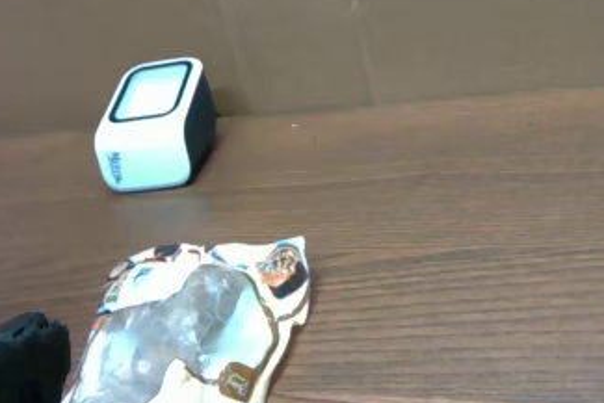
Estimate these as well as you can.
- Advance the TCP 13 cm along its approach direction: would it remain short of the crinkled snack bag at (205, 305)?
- Yes.
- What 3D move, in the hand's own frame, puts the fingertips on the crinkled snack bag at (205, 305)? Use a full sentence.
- Move 10.2 cm to the left, 17.4 cm down and 20.7 cm forward.
